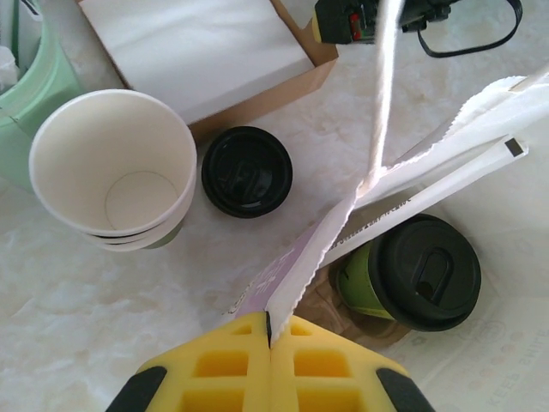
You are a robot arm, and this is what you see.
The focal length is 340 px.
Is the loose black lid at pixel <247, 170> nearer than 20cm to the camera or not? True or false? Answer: False.
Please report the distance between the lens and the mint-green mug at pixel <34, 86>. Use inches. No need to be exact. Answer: 8in.
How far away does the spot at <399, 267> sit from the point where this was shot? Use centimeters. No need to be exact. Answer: 23cm.
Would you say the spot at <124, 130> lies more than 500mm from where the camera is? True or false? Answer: False.
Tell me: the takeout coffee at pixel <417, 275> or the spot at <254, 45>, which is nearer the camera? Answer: The takeout coffee at pixel <417, 275>.
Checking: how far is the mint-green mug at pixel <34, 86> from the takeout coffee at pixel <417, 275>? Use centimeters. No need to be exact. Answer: 27cm.
